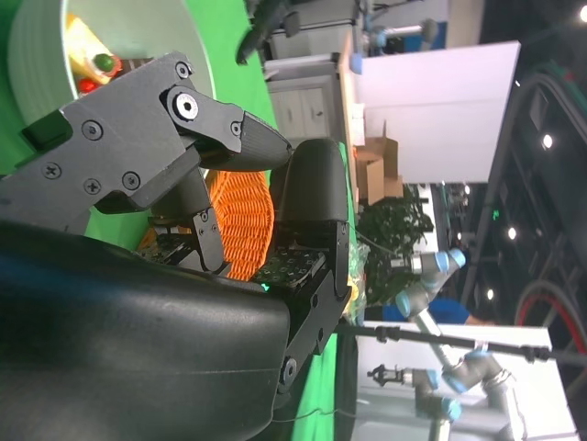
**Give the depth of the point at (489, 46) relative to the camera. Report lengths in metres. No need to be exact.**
2.1 meters

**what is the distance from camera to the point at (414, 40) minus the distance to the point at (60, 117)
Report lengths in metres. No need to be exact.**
2.4 meters

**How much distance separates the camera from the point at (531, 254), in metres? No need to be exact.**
4.1 meters

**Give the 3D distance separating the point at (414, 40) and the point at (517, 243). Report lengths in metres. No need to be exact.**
3.0 meters

